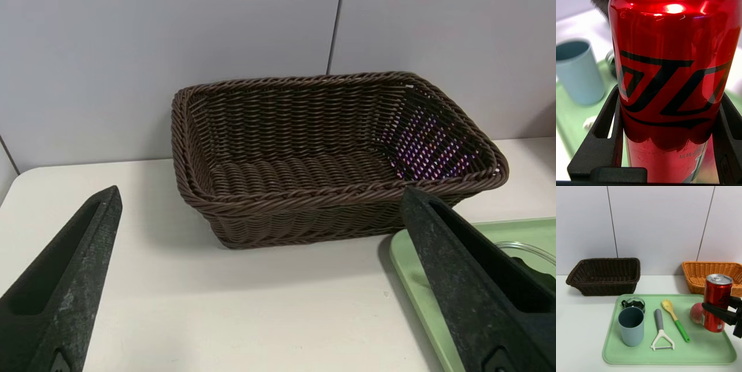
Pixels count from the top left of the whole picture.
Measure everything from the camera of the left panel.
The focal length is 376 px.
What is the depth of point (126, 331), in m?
0.333
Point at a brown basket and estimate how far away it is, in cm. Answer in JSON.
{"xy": [324, 146], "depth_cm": 48.5}
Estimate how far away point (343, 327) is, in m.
0.329
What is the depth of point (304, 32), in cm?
40.5
